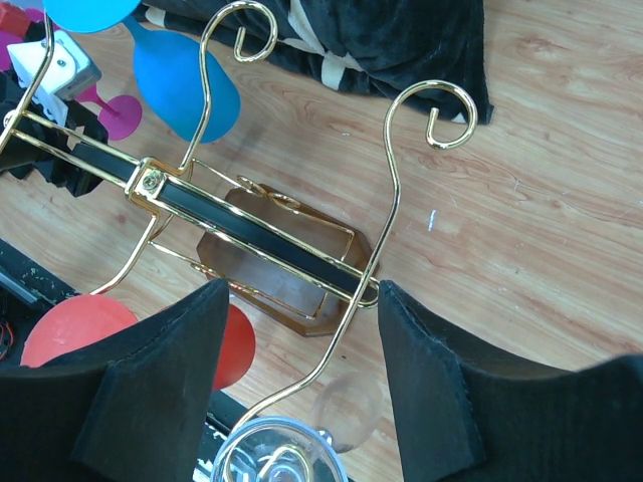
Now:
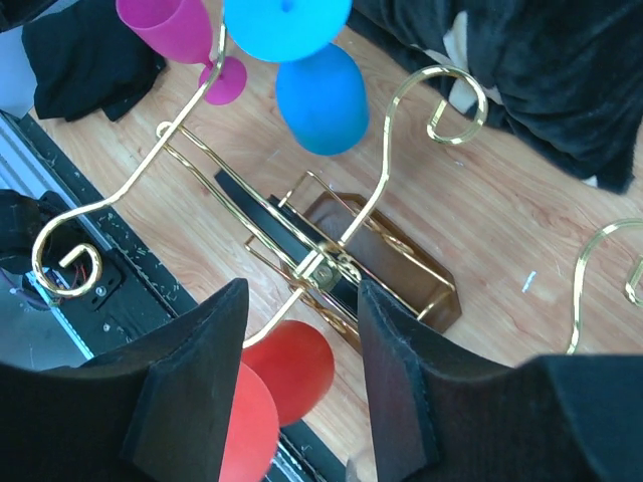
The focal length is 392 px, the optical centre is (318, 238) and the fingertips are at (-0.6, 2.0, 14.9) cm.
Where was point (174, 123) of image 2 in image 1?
[18, 110]
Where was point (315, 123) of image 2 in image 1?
[179, 105]
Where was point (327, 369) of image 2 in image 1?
[249, 345]
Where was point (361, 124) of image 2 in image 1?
[233, 108]
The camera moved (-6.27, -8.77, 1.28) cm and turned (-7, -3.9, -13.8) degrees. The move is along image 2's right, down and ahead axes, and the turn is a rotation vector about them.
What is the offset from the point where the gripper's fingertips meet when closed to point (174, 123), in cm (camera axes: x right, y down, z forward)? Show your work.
Same point in image 1: (18, 110)
Lens distortion: small
Without the rotation = (18, 110) rotated by (7, 3.9, 13.8) degrees = (87, -5)
Disparity in y = -5 - 123 = -128 px
Pixels from centre = -5 - 238 = -243 px
Depth = (focal length * move down - pixels from centre * move ahead) / disparity = (392 * (-8.77) - (-243) * 1.28) / (-128) = (-3437.84 - (-311.04)) / (-128) = -3126.8 / (-128) = 24.4 cm
Right of the camera = (x - centre x) * depth / focal length = (174 - 318) * 24.4 / 392 = -9.0 cm
Down from the camera = (y - centre y) * depth / focal length = (123 - 238) * 24.4 / 392 = -7.2 cm
Offset = (right, down, depth) - fingertips = (-9.0, -7.2, 24.4) - (-0.6, 2.0, 14.9) = (-8.4, -9.2, 9.5) cm
Between the fingers? no
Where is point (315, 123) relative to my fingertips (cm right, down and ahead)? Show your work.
Same point in image 1: (179, 105)
Lens distortion: small
Without the rotation = (179, 105) rotated by (7, 3.9, 13.8) degrees = (244, 25)
Disparity in y = 25 - 123 = -98 px
Pixels from centre = 25 - 238 = -213 px
Depth = (focal length * move down - pixels from centre * move ahead) / disparity = (392 * (-8.77) - (-213) * 1.28) / (-98) = (-3437.84 - (-272.64)) / (-98) = -3165.2 / (-98) = 32.3 cm
Right of the camera = (x - centre x) * depth / focal length = (315 - 318) * 32.3 / 392 = -0.2 cm
Down from the camera = (y - centre y) * depth / focal length = (123 - 238) * 32.3 / 392 = -9.5 cm
Offset = (right, down, depth) - fingertips = (-0.2, -9.5, 32.3) - (-0.6, 2.0, 14.9) = (0.4, -11.5, 17.4) cm
Between the fingers? no
